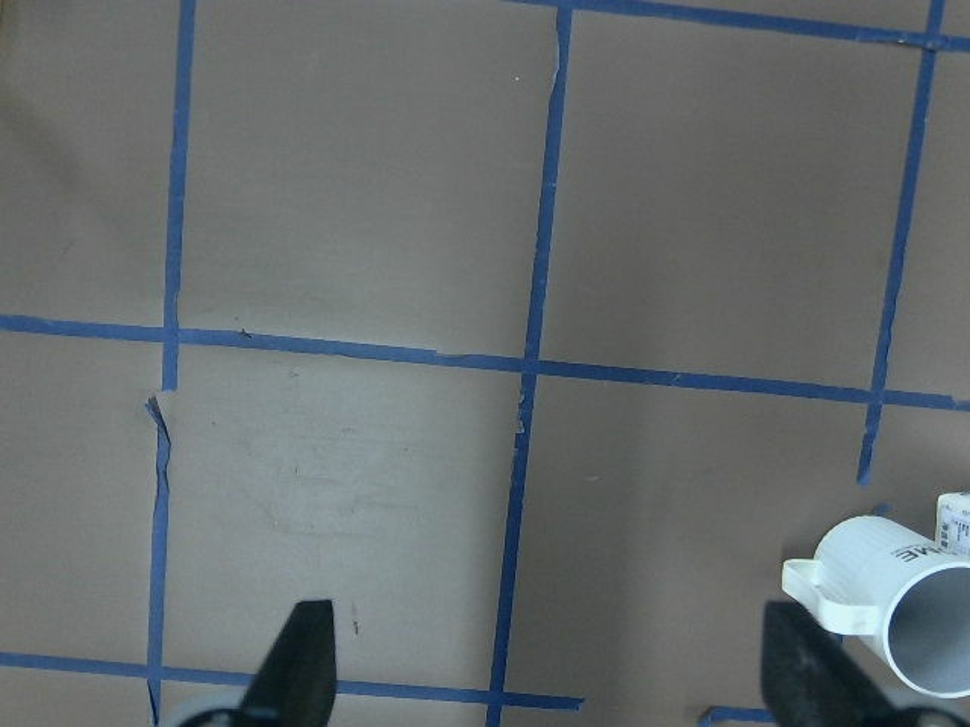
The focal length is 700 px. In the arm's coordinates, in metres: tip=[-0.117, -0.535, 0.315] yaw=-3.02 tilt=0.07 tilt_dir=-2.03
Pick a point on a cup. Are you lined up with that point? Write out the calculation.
Cup: at (908, 621)
Spot straight below the gripper: (494, 424)
Error right in the image ≈ 0.272 m
Error up in the image ≈ -0.136 m
Image right, in the arm's axes = (cos(yaw), sin(yaw)) = (cos(-3.02), sin(-3.02)) = (-0.993, -0.121)
Image up, in the arm's axes = (-sin(yaw), cos(yaw)) = (0.121, -0.993)
Move = error right · image right + error up · image up = 0.272 · (-0.993, -0.121) + (-0.136) · (0.121, -0.993) = (-0.287, 0.102) m
New position = tip + move = (-0.117, -0.535) + (-0.287, 0.102) = (-0.404, -0.433) m
Length of the move = √((-0.287)² + 0.102²) = 0.305 m
Lined up (within 0.02 m)? 0.305 ≥ 0.02, so no
